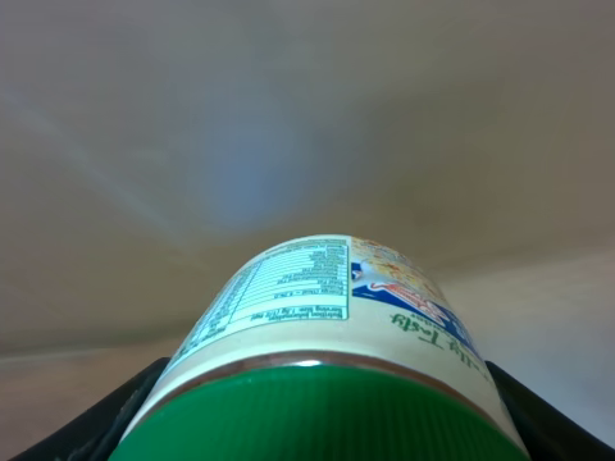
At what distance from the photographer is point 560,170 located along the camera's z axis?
0.274 metres

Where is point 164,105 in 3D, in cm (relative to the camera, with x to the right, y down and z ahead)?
(-7.6, -6.7, 22.5)

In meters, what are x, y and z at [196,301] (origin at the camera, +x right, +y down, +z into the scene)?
(-0.108, 0.070, 0.414)

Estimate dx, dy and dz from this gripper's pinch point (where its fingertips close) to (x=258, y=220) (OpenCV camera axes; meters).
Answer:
(-0.041, -0.042, 0.217)

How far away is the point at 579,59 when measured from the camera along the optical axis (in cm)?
20.5

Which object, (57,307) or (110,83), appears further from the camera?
(57,307)

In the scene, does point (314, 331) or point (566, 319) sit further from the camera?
point (566, 319)

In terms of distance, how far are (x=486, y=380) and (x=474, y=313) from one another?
11.42 inches

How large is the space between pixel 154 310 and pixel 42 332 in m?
0.141

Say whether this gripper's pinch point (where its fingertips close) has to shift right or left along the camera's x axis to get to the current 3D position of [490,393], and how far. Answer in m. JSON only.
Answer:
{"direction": "right", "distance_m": 0.026}

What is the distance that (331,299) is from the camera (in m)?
0.077

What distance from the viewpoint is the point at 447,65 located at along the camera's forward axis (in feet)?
0.682

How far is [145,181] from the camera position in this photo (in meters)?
0.273

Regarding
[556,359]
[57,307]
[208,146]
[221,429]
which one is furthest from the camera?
[57,307]

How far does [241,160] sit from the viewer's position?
261mm

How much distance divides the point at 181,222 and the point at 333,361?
26.9 centimetres

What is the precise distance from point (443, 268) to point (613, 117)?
0.176 m

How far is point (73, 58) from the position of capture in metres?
0.201

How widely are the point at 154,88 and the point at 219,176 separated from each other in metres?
0.070

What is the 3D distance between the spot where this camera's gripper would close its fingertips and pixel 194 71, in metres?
0.172

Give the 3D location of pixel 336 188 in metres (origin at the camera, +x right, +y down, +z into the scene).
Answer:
(0.020, -0.029, 0.285)

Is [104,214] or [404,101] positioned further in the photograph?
[104,214]

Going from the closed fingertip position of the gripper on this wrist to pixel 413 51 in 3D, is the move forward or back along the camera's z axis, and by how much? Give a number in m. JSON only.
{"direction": "forward", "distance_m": 0.107}

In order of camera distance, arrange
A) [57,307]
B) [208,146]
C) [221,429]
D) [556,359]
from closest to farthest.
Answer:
[221,429] → [208,146] → [556,359] → [57,307]

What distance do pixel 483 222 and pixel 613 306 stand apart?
114mm

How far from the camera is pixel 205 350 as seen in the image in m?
0.072

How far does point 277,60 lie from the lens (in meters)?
0.205
